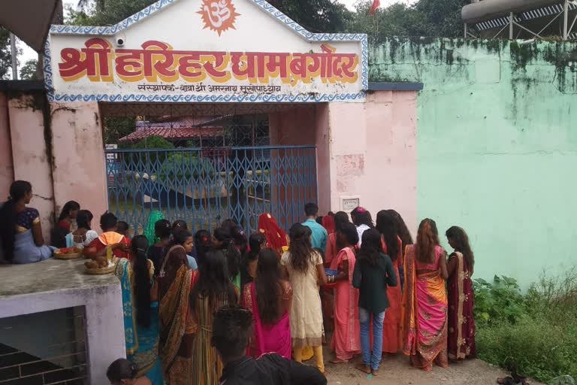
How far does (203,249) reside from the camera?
14.3 ft

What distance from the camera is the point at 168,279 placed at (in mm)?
3652

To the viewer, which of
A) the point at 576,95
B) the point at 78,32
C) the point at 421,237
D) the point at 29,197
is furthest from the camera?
the point at 576,95

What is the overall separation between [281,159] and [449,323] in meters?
3.80

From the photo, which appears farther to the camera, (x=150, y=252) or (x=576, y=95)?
(x=576, y=95)

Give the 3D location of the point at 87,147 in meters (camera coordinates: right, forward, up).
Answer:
(-2.39, 5.73, 0.53)

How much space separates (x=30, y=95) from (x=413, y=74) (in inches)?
200

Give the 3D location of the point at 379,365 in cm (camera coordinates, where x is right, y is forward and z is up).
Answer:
(85, 453, -163)

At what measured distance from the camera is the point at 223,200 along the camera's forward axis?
7129 mm

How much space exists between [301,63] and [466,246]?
3301mm

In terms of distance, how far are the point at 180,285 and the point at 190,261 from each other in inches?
16.7

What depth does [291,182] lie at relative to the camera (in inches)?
274

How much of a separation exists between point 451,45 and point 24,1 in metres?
5.66

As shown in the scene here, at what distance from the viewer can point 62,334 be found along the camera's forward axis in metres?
3.03

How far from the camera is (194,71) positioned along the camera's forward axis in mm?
6012

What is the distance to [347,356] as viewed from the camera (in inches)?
182

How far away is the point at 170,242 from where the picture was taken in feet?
13.4

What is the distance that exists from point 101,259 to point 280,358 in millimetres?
1492

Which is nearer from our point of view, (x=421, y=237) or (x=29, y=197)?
(x=29, y=197)

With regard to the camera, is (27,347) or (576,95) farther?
(576,95)

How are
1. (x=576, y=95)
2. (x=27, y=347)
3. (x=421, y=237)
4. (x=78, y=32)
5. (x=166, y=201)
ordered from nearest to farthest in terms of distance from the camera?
(x=27, y=347), (x=421, y=237), (x=78, y=32), (x=166, y=201), (x=576, y=95)

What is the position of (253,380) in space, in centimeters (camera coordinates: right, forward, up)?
(-15, 209, -82)

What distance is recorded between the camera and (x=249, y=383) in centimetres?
207
